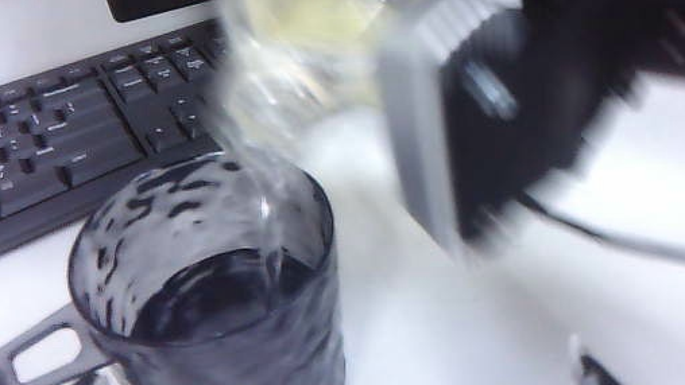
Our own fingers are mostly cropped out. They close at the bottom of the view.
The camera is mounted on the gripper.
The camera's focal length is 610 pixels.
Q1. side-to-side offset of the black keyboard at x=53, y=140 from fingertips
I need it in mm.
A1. left: 181 mm

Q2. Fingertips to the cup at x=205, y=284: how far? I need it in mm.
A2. 157 mm

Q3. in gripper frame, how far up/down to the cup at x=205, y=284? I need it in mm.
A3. down: 85 mm

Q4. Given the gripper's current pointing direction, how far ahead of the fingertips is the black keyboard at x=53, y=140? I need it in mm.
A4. 226 mm

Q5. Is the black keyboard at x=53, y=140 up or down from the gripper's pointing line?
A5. down

